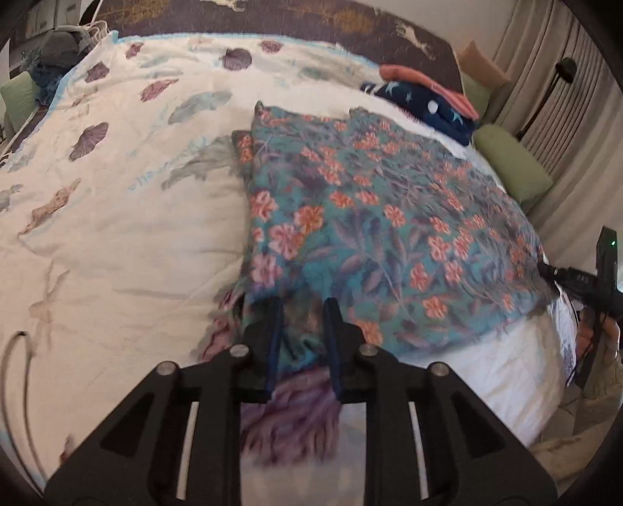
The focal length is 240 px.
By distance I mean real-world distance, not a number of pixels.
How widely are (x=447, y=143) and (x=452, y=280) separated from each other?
0.42 metres

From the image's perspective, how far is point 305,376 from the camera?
102mm

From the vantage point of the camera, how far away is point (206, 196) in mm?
164

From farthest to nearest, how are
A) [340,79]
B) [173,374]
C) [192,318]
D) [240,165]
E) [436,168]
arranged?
[340,79]
[436,168]
[240,165]
[192,318]
[173,374]

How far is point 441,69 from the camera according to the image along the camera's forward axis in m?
0.82

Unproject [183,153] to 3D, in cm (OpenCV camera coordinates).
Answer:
(-11.5, -9.0, 20.0)

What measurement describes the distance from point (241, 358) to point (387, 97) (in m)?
0.66

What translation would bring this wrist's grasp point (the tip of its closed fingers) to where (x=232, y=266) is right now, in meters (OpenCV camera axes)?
(-0.040, -0.023, 0.002)

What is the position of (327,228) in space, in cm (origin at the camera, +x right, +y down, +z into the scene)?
(1.5, -1.0, 13.7)

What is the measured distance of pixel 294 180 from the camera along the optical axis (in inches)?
6.20

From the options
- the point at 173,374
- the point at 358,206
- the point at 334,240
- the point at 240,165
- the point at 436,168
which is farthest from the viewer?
the point at 436,168

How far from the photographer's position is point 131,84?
1.323 feet

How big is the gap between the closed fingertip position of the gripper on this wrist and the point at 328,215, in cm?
5.7

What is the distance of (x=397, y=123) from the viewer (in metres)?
0.37

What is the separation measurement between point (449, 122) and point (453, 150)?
10.8 cm

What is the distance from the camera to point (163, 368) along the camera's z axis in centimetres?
6.2

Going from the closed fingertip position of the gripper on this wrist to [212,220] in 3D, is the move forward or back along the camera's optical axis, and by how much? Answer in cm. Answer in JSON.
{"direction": "forward", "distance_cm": 2.0}

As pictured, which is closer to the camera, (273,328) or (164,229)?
(273,328)

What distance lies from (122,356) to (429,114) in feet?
1.99

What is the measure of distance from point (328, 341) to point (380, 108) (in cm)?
46.5

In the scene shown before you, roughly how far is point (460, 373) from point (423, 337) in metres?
0.04

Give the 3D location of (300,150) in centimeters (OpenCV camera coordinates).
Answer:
(-0.2, -7.7, 18.2)

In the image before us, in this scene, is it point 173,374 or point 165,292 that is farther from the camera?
point 165,292

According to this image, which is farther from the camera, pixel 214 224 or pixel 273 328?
pixel 214 224

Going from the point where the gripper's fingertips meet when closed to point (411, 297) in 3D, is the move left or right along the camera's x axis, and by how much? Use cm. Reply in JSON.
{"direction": "right", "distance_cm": 6.4}

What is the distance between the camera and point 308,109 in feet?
0.99

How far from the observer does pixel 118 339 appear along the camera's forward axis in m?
0.10
